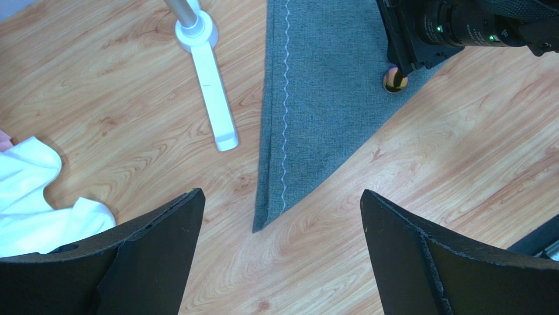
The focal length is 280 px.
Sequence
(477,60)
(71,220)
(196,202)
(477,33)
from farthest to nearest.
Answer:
(477,60) → (71,220) → (477,33) → (196,202)

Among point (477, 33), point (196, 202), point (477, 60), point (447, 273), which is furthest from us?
point (477, 60)

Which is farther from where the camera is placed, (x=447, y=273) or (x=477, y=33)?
(x=477, y=33)

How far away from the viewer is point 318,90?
1.367ft

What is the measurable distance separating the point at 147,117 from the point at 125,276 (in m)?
0.396

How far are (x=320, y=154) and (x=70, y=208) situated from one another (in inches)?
14.16

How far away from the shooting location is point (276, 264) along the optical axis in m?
0.394

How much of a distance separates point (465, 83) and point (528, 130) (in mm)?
109

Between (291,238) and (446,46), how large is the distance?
11.65 inches

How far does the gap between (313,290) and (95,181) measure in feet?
1.157

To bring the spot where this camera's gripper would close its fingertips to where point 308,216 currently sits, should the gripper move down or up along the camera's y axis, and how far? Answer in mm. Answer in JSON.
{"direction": "down", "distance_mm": 60}

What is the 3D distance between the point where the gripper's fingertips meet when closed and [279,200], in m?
0.251

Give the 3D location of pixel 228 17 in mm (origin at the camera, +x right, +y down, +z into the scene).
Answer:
(-85, -221, 437)

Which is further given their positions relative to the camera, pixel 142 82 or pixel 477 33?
pixel 142 82

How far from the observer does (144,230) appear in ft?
0.293

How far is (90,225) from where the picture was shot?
38.6cm

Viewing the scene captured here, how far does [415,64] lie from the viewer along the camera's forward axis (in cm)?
32.9

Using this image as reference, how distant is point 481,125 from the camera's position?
40.5 centimetres

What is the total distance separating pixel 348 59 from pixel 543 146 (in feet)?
0.997

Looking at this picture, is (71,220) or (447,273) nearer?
(447,273)

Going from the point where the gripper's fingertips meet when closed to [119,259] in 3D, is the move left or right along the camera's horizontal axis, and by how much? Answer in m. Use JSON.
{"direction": "left", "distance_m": 0.042}

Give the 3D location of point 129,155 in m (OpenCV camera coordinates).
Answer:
(-0.228, -0.006, 0.418)

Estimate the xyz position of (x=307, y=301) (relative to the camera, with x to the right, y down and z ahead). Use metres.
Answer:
(0.033, 0.194, 0.388)

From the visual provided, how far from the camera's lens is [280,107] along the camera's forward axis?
0.416m

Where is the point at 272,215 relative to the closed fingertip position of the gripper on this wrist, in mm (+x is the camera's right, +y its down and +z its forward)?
(-14, 59, 247)

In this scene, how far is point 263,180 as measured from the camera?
404mm

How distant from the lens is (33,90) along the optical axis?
1.426ft
